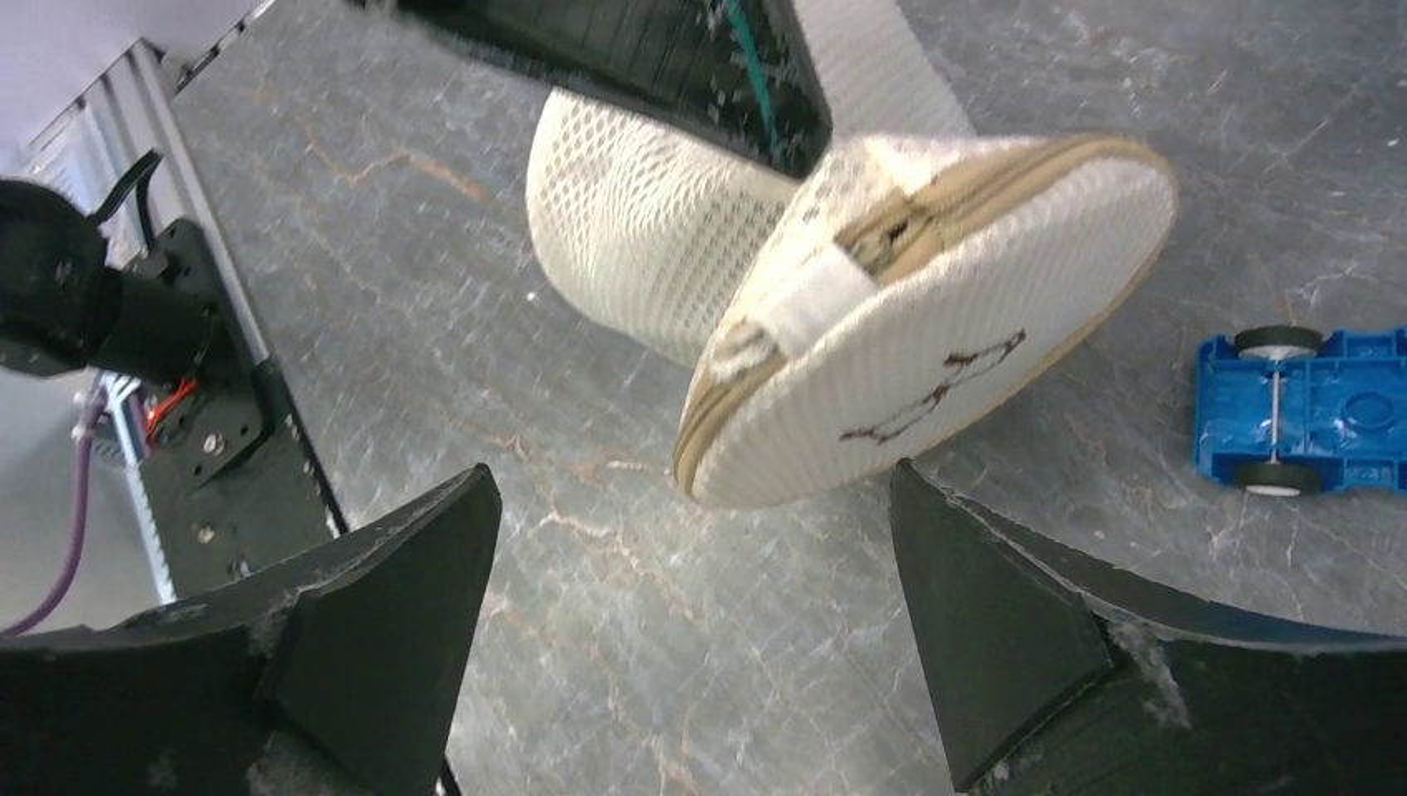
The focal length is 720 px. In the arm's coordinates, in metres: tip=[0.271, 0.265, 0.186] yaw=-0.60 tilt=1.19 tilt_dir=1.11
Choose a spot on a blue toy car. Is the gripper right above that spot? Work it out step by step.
Blue toy car: at (1301, 393)
Going straight down, the gripper lands at: (740, 505)
Gap right in the picture ≈ 0.173 m
Gap up in the picture ≈ 0.047 m
Picture right, in the arm's axes = (cos(yaw), sin(yaw)) = (cos(-0.60), sin(-0.60)) = (0.825, -0.565)
Picture up, in the arm's axes = (-sin(yaw), cos(yaw)) = (0.565, 0.825)
Move = gap right * picture right + gap up * picture up = 0.173 * (0.825, -0.565) + 0.047 * (0.565, 0.825) = (0.169, -0.059) m
Target = tip + move = (0.271, 0.265) + (0.169, -0.059) = (0.440, 0.206) m
Distance to move = sqrt(0.169^2 + (-0.059)^2) = 0.179 m
Lined up (within 0.02 m)? 0.179 >= 0.02, so no
